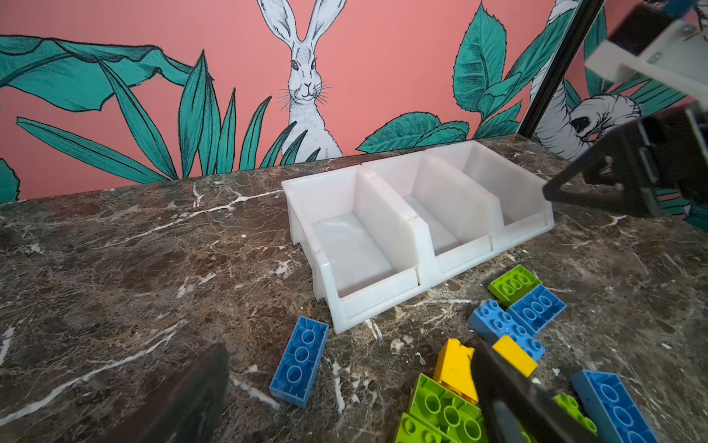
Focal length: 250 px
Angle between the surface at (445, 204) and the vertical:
3 degrees
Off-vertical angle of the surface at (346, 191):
1 degree
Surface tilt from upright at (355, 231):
89 degrees
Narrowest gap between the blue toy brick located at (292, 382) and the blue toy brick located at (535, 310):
0.201m
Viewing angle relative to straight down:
48 degrees
